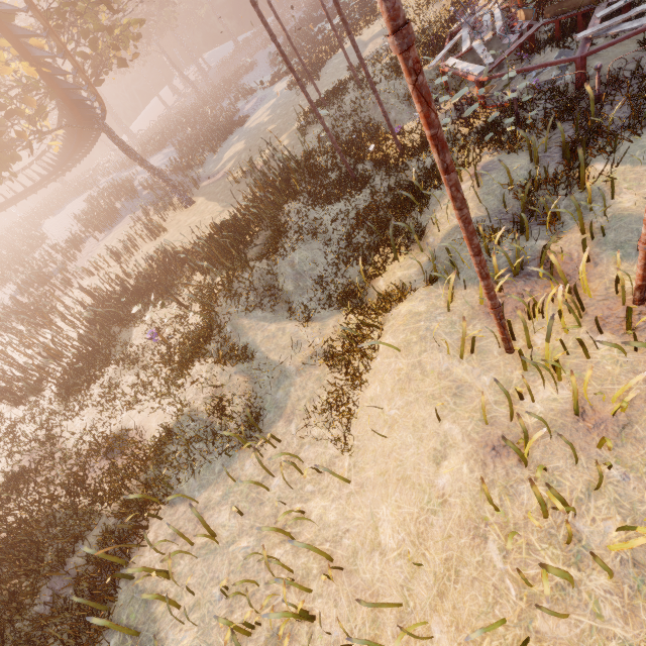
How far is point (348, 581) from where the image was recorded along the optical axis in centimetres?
570

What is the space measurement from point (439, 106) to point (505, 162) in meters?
4.86

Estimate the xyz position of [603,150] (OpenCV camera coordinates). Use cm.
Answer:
(657, -404, 758)

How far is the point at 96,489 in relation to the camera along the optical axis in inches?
349

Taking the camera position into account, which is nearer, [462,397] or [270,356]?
[462,397]

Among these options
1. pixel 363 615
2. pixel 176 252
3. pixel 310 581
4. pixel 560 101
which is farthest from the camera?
pixel 176 252

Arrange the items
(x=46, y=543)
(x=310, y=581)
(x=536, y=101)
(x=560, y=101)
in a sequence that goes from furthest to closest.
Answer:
1. (x=536, y=101)
2. (x=560, y=101)
3. (x=46, y=543)
4. (x=310, y=581)

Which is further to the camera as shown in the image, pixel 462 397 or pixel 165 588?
pixel 165 588

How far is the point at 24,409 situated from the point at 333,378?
13.3 meters

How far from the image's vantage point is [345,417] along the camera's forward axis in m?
7.46

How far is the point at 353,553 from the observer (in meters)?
5.93

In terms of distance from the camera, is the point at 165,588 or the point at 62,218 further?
the point at 62,218

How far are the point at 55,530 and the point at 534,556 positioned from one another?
1107 centimetres

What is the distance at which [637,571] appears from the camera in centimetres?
378

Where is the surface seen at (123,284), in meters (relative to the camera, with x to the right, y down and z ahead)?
(-9.76, -1.90, 15.81)

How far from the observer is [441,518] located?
5098 millimetres

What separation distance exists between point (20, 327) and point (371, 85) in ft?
76.5

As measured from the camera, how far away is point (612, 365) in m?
5.03

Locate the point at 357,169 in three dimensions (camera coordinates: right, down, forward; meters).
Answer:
(1.50, -6.63, 13.91)

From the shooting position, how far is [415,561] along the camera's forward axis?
5.15m

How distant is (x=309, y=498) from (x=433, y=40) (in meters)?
20.5

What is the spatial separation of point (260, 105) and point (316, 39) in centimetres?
1043

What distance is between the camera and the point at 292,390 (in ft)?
29.8
